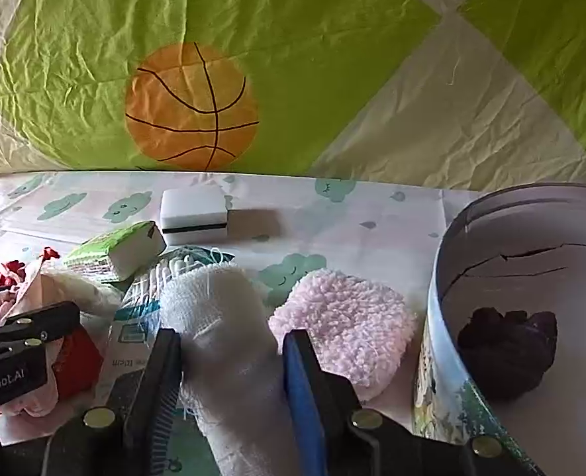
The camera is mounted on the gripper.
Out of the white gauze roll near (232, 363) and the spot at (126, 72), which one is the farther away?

spot at (126, 72)

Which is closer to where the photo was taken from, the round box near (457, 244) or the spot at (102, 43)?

round box near (457, 244)

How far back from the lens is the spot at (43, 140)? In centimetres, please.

44.4

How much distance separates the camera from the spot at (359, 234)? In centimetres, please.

32.9

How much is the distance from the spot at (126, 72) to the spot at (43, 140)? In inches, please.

7.0

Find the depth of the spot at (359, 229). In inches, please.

13.2

